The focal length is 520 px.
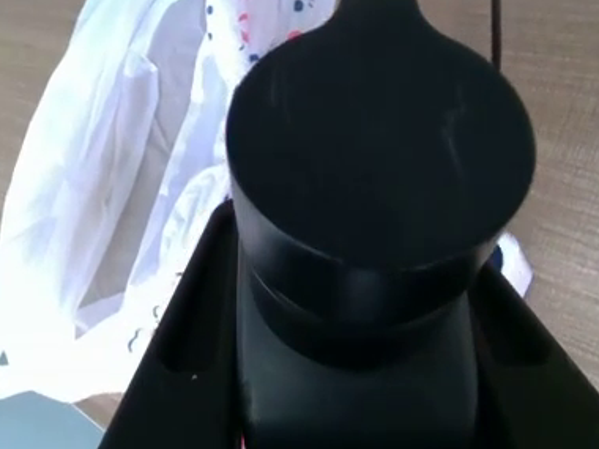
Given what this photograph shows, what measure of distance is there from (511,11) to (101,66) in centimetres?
29.2

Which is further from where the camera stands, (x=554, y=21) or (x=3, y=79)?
(x=3, y=79)

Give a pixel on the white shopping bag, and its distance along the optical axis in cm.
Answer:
(103,257), 38.5 cm

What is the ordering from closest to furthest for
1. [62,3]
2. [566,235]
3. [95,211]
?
[566,235]
[95,211]
[62,3]

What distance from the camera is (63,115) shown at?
38.5cm

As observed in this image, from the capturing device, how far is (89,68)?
39.4 cm

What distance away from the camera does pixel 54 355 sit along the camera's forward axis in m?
0.291

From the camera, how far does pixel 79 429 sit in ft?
3.968

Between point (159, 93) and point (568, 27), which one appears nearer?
point (568, 27)

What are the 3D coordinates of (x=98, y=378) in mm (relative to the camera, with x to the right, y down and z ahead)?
(-127, 98, 318)

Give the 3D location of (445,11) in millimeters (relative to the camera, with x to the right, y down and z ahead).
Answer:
(92, -134, 327)

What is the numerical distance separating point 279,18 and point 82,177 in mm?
187

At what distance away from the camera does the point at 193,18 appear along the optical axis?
0.398m

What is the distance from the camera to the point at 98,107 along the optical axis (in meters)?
0.395

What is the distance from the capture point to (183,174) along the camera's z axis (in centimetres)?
31.3

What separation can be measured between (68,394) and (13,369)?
2.00 inches

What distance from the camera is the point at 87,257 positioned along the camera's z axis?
0.380 metres

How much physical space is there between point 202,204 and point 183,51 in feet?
0.530
